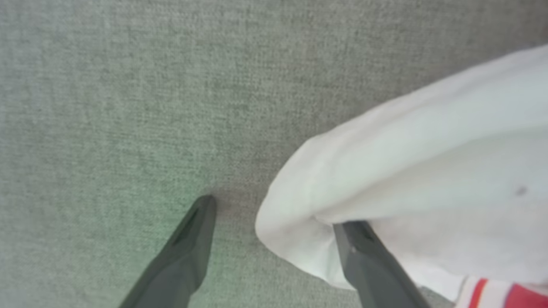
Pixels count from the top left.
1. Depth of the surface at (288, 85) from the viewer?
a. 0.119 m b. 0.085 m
b
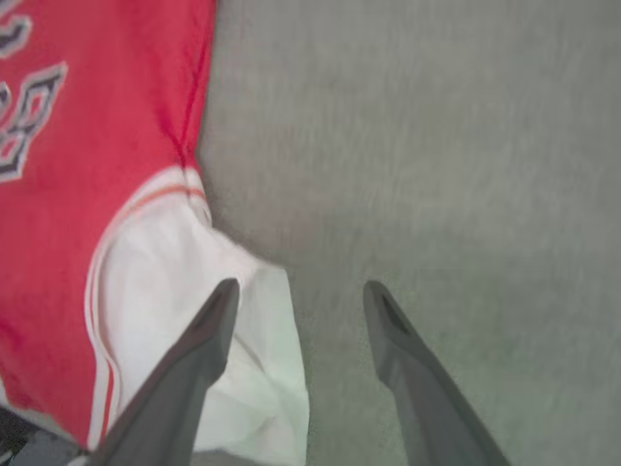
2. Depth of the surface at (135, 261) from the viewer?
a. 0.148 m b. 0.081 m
a
